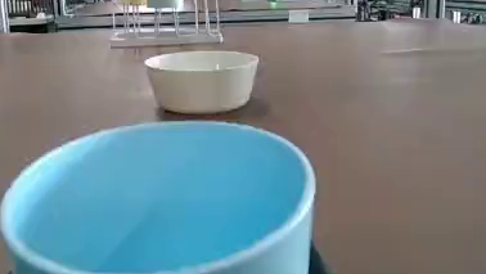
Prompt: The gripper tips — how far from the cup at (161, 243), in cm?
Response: about 1.0 cm

